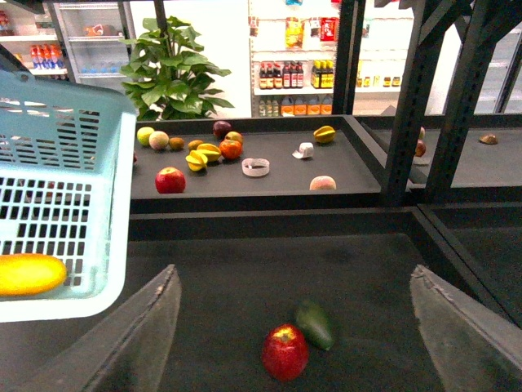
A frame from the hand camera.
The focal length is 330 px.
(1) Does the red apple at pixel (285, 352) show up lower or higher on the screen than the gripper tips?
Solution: Lower.
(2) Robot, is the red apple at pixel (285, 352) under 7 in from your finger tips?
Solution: Nope.
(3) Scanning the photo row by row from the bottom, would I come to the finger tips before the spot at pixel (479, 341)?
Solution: Nope.
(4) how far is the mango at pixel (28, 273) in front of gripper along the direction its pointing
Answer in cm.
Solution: 23.5 cm.
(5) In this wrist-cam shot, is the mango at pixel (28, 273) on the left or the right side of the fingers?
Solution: Left.
